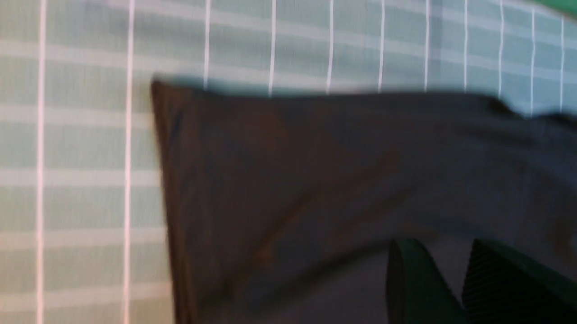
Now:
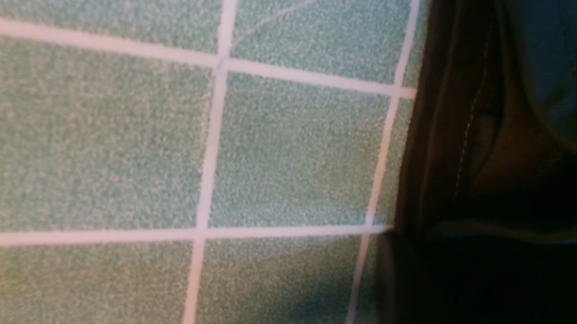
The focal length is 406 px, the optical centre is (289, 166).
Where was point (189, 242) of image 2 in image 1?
out of view
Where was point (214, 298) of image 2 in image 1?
out of view
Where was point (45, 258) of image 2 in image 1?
out of view
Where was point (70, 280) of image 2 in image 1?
out of view
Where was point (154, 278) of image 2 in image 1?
out of view
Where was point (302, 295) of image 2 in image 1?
out of view
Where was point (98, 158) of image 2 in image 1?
out of view
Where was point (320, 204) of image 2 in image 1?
out of view
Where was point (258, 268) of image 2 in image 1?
out of view
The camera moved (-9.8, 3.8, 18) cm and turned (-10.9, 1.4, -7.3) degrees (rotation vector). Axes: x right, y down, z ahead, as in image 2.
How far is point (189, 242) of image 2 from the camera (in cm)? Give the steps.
Match in image 1: out of view, so can't triangulate
Depth: about 9.4 cm
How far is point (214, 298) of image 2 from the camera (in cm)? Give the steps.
Match in image 1: out of view, so can't triangulate
Depth: about 10.0 cm
